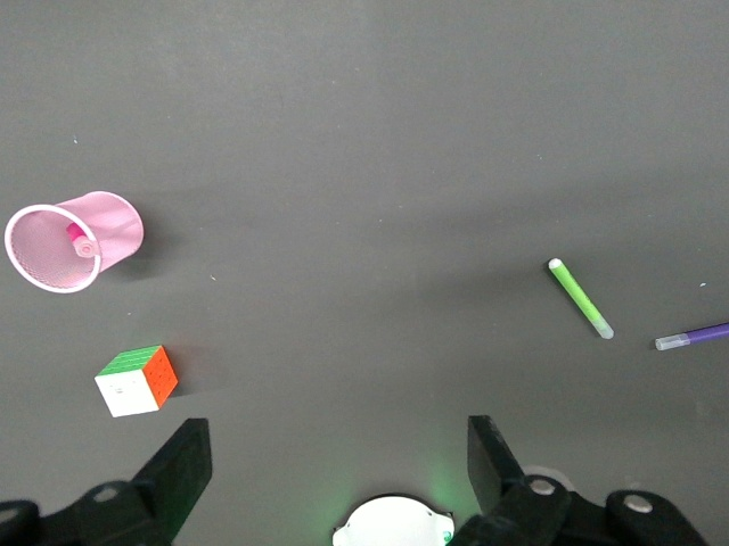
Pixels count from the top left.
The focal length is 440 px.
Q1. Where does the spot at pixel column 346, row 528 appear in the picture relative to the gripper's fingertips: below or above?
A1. In the picture, the spot at pixel column 346, row 528 is below the gripper's fingertips.

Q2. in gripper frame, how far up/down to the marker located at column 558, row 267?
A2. It's 4.3 cm up in the gripper's frame.

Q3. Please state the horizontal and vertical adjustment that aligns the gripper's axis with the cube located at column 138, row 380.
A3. Move 26.4 cm left and 9.1 cm down.

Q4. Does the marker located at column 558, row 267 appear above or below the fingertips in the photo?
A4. In the photo, the marker located at column 558, row 267 is above the fingertips.

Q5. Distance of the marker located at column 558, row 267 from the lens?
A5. Its depth is about 52.1 cm.

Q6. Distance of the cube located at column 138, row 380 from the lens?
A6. Its depth is about 52.2 cm.

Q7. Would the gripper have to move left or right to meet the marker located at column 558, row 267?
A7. The answer is right.

